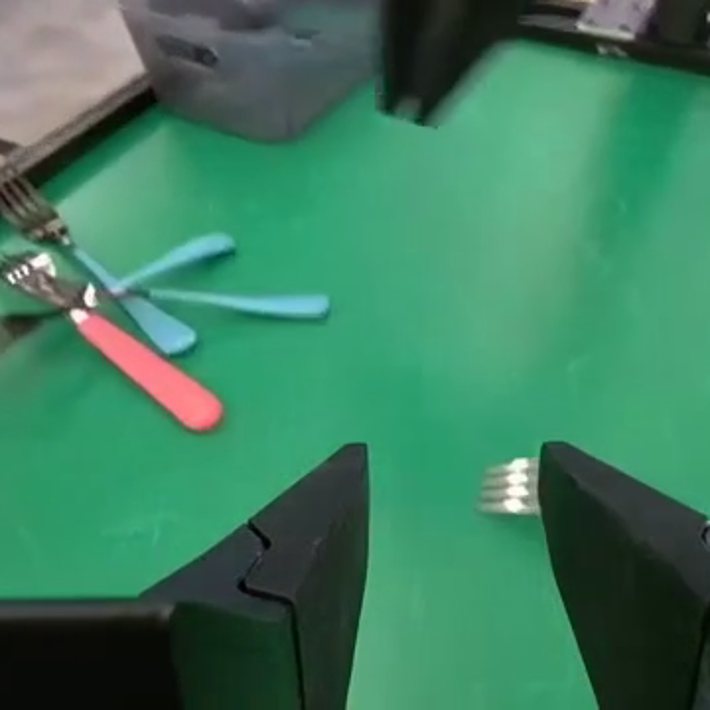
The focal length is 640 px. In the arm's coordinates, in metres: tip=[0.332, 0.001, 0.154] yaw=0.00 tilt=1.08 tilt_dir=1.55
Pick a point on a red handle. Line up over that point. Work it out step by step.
Red handle: at (174, 387)
Spot straight below the gripper: below the image
Gap right in the image: about -0.115 m
Gap up in the image: about 0.141 m
Image right, in the arm's axes = (cos(yaw), sin(yaw)) = (cos(0.00), sin(0.00)) = (1.000, 0.000)
Image up, in the arm's axes = (-sin(yaw), cos(yaw)) = (0.000, 1.000)
Move = gap right * image right + gap up * image up = -0.115 * (1.000, 0.000) + 0.141 * (0.000, 1.000) = (-0.115, 0.141) m
Target = tip + move = (0.332, 0.001) + (-0.115, 0.141) = (0.217, 0.142) m
Distance to move = sqrt((-0.115)^2 + 0.141^2) = 0.182 m
Lined up already (within 0.02 m)? 0.182 >= 0.02, so no
